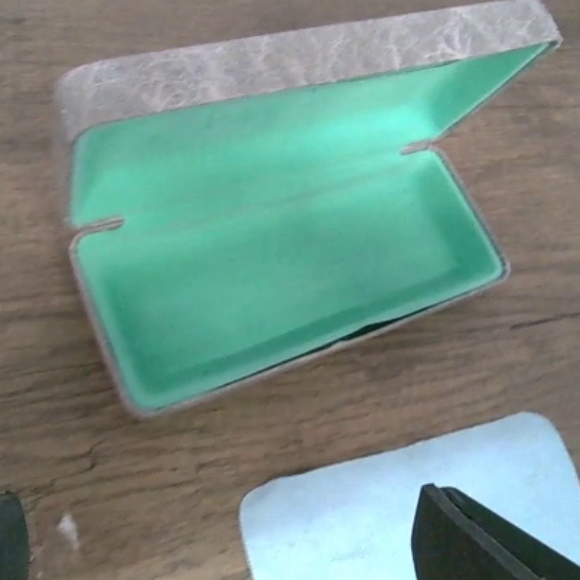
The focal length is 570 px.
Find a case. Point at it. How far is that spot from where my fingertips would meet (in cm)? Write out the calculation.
Where the fingertips would meet: pixel (221, 524), depth ≈ 9.5 cm
Case: pixel (267, 212), depth ≈ 22.7 cm
Ahead = object depth − fingertip depth = 22.7 − 9.5 = 13.2 cm
Right of the fingertips ≈ 1.9 cm
Down from the fingertips ≈ -7.7 cm
Straight-line distance = √(ahead² + right² + down²) = √(13.2² + 1.9² + (-7.7)²) = 15.4 cm
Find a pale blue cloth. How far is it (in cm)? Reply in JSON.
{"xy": [325, 533], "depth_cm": 18.8}
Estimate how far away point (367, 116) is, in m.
0.212
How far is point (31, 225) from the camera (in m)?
0.204
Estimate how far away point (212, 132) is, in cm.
17.9
